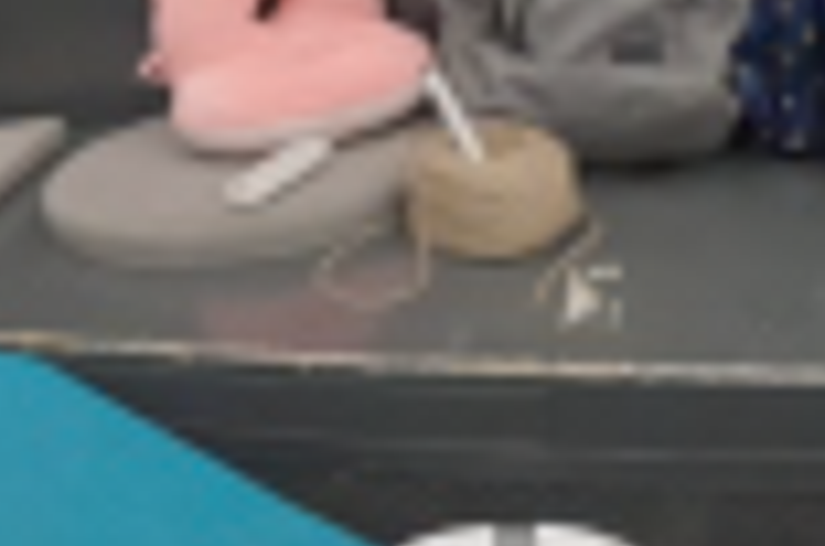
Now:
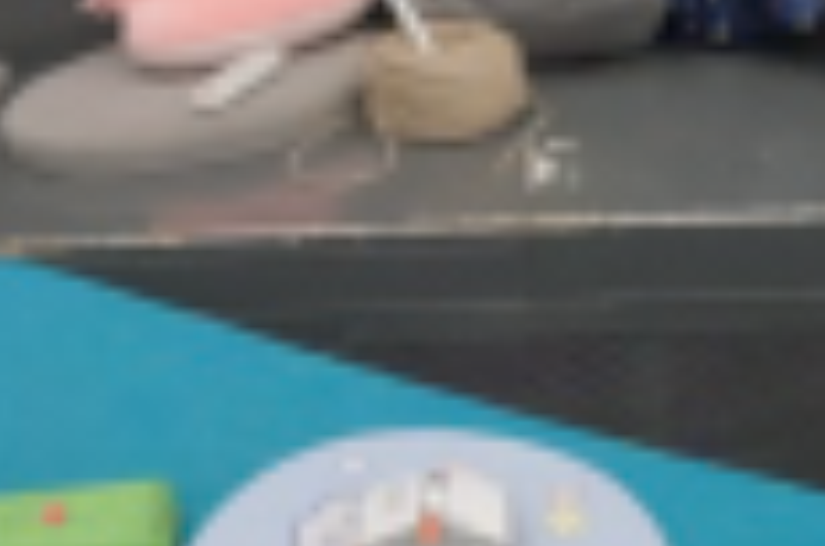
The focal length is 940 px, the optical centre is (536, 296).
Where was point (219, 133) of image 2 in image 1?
[253, 232]
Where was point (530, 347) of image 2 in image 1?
[550, 495]
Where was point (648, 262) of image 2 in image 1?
[679, 418]
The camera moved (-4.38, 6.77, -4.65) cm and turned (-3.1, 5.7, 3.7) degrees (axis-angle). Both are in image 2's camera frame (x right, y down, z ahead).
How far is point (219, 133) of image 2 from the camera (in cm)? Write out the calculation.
Same point in image 1: (253, 232)
Lens distortion: too large to triangulate
Depth: about 79.4 cm
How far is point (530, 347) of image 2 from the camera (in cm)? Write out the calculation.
Same point in image 1: (550, 495)
Lens distortion: small
With the camera's turn undone = (550, 495) rotated by (3.1, -5.7, -3.7) degrees = (468, 445)
Disparity in y = 445 - 347 = 98 px
Pixels from centre = 445 - 296 = 149 px
Depth = (focal length * move down - pixels from centre * move ahead) / disparity = (940 * 6.77 - 149 * (-4.65)) / 98 = (6363.8 - (-692.85)) / 98 = 7056.65 / 98 = 72.0 cm
